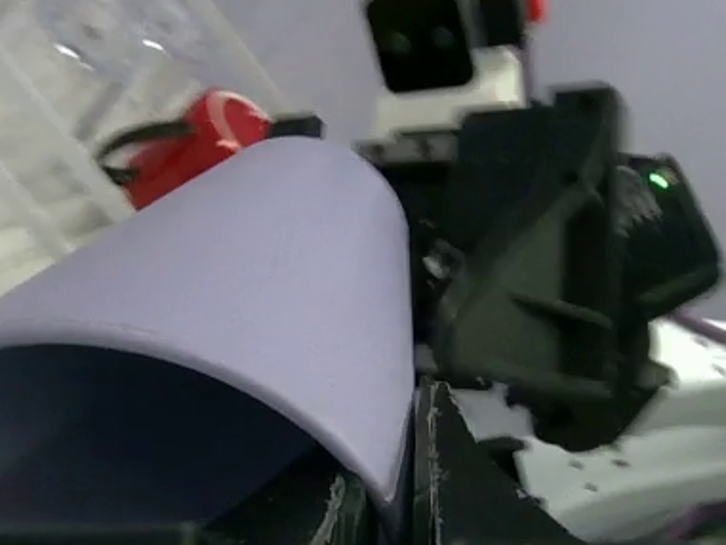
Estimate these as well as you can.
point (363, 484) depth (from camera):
91 millimeters
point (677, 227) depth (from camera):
301 millimeters
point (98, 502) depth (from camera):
139 millimeters
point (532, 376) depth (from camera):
205 millimeters
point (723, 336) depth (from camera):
409 millimeters
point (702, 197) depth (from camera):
682 millimeters
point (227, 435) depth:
155 millimeters
